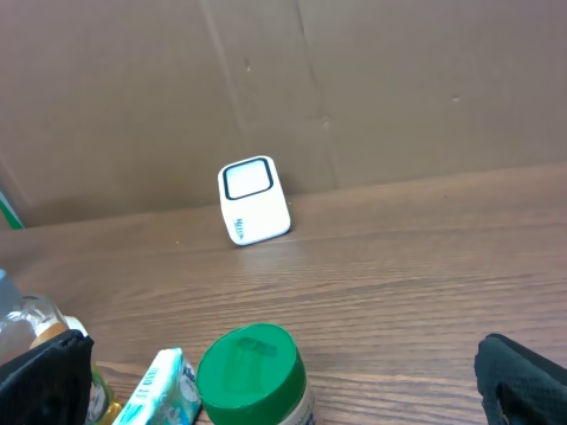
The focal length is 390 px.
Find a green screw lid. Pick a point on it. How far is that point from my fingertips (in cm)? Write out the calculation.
Where the fingertips would meet: pixel (292, 352), depth ≈ 9.5 cm
Green screw lid: pixel (251, 372), depth ≈ 22.9 cm
Ahead = object depth - fingertip depth = 22.9 - 9.5 = 13.4 cm
Right of the fingertips ≈ -2.5 cm
Down from the fingertips ≈ 6.2 cm
Distance = √(ahead² + right² + down²) = √(13.4² + (-2.5)² + 6.2²) = 15.0 cm
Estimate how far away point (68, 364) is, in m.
0.09
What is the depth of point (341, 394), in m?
0.30
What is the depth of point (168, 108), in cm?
67.7
